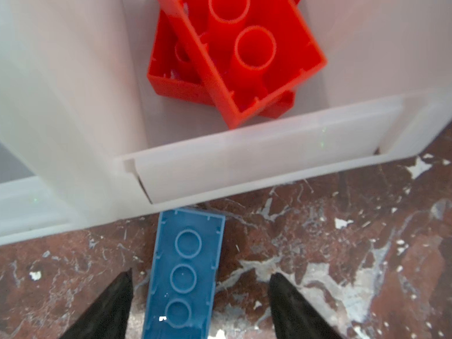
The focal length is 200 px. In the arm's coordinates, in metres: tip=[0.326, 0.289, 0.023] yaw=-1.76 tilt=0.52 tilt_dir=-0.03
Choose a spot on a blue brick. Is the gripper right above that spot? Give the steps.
Blue brick: at (182, 283)
Where the gripper would land: (196, 279)
Gap right in the picture ≈ -0.007 m
Gap up in the picture ≈ -0.002 m
Picture right, in the arm's axes = (cos(yaw), sin(yaw)) = (cos(-1.76), sin(-1.76)) = (-0.188, -0.982)
Picture up, in the arm's axes = (-sin(yaw), cos(yaw)) = (0.982, -0.188)
Move = gap right × picture right + gap up × picture up = -0.007 × (-0.188, -0.982) + (-0.002) × (0.982, -0.188) = (-0.001, 0.007) m
New position = tip + move = (0.326, 0.289) + (-0.001, 0.007) = (0.325, 0.296) m
Distance to move = √((-0.001)² + 0.007²) = 0.007 m
Lined up (within 0.02 m)? 0.007 < 0.02, so yes
